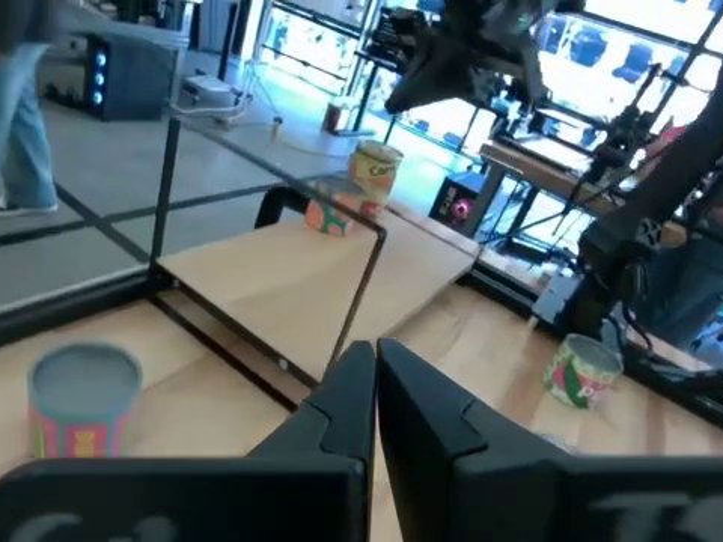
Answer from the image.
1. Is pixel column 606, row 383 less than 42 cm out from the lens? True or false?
False.
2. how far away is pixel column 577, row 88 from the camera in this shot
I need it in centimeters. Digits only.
384.4
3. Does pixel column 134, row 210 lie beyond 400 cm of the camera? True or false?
False.
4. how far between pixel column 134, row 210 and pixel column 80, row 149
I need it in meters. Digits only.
0.733
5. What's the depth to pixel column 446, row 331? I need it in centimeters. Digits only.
60.4
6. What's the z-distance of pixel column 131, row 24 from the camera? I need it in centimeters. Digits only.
316.4
